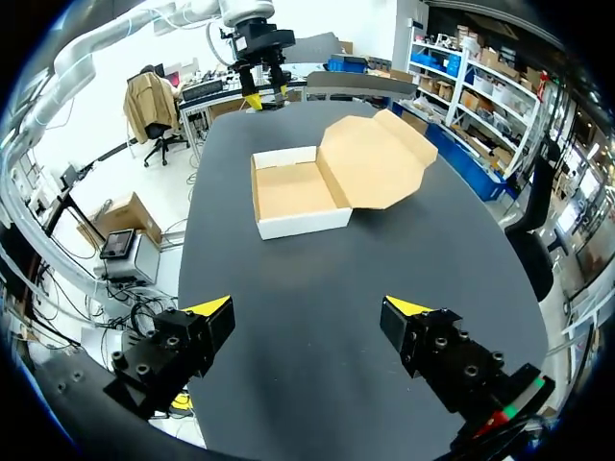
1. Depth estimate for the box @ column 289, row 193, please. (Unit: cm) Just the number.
37.9
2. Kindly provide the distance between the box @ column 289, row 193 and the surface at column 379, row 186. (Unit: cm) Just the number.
16.7
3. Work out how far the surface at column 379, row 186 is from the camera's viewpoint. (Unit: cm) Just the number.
29.7
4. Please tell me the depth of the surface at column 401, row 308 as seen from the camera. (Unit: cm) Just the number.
9.2
